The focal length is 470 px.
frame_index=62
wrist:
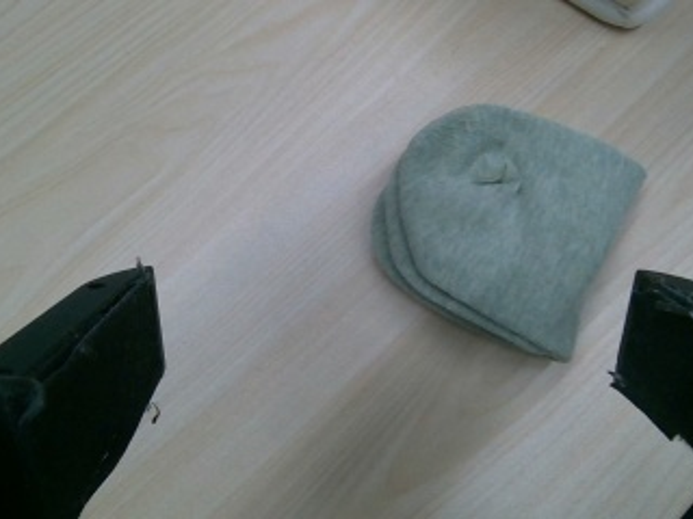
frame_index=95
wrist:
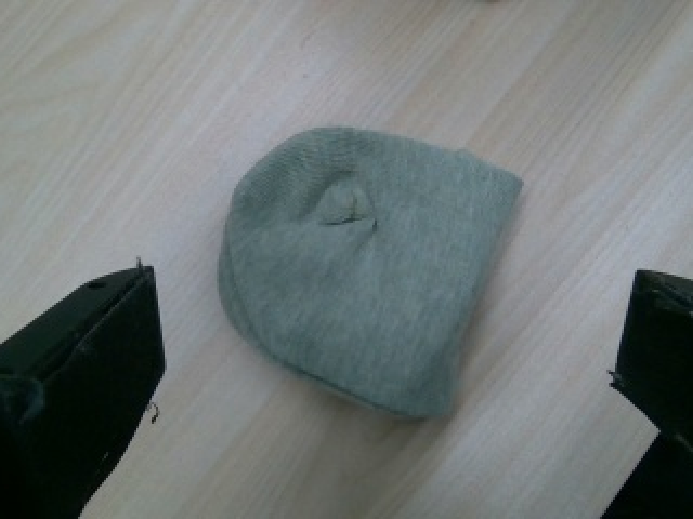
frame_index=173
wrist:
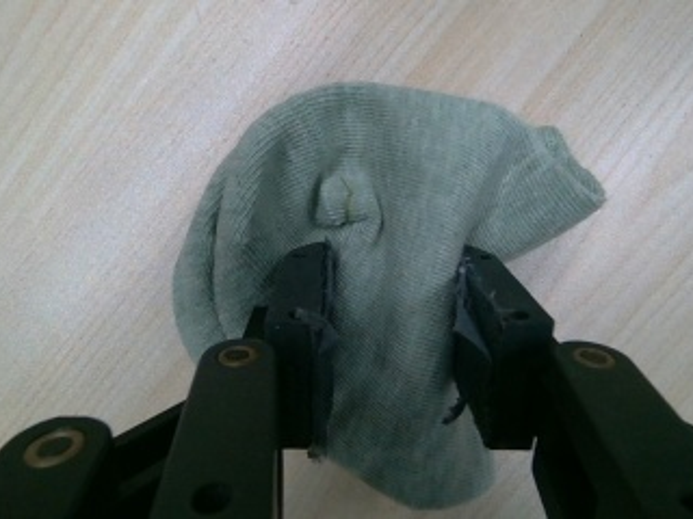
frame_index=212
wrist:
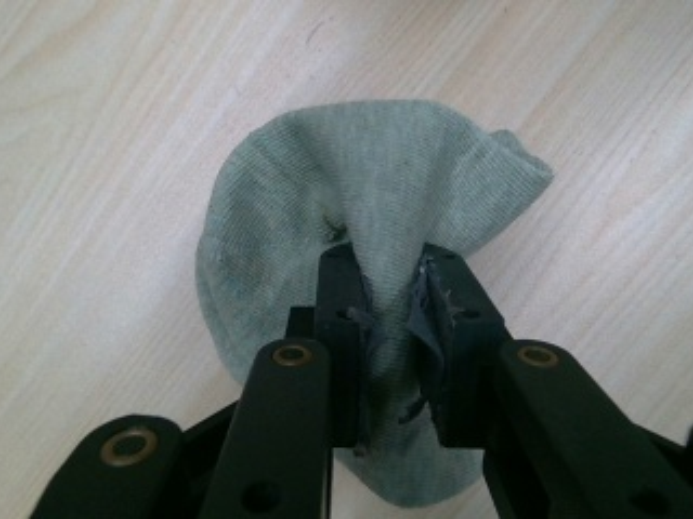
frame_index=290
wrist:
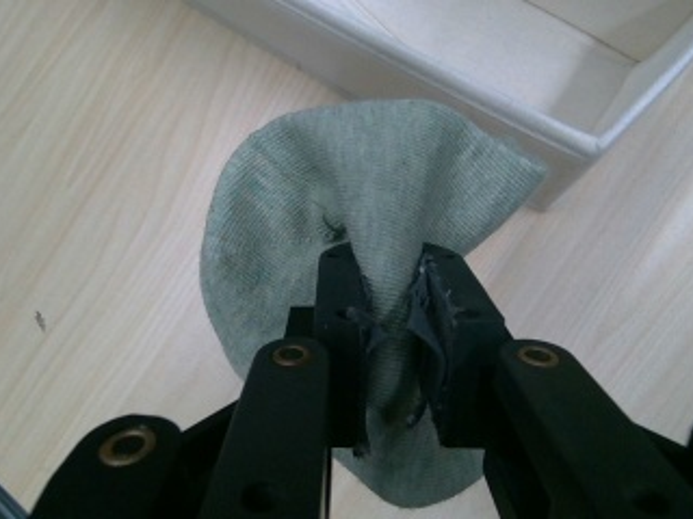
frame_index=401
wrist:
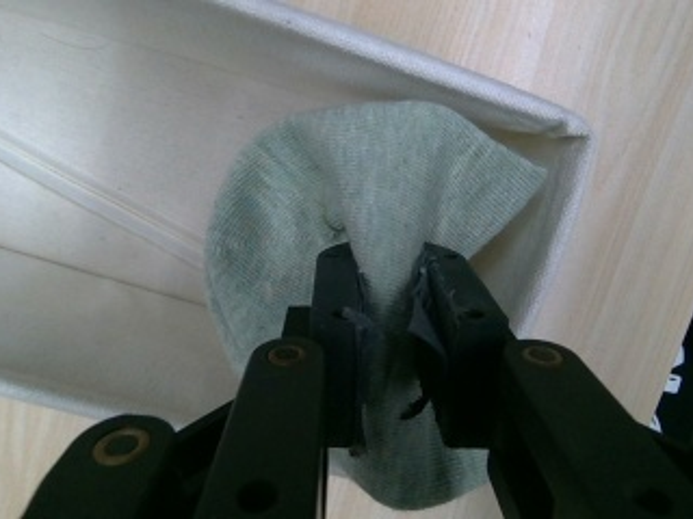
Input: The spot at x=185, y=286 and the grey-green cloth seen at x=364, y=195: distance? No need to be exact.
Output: 13 centimetres
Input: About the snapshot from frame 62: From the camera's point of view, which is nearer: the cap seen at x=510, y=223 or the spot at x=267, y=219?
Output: The cap seen at x=510, y=223
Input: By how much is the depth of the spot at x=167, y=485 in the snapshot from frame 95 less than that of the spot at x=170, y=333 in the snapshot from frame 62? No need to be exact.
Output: 3 centimetres
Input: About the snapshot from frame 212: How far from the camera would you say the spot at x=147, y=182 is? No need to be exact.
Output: 16 centimetres
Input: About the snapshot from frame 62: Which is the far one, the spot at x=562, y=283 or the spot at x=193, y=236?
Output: The spot at x=193, y=236
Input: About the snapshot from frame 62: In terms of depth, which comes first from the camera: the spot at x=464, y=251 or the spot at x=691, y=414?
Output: The spot at x=691, y=414
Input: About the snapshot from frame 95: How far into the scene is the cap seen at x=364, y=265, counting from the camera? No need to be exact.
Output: 14 centimetres
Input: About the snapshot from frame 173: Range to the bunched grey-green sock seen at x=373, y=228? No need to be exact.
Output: 10 centimetres
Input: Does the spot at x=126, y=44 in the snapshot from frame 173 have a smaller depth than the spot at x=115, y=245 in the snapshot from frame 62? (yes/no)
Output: Yes
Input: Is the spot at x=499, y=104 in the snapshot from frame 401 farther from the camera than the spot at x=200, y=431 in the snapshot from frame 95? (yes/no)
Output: No
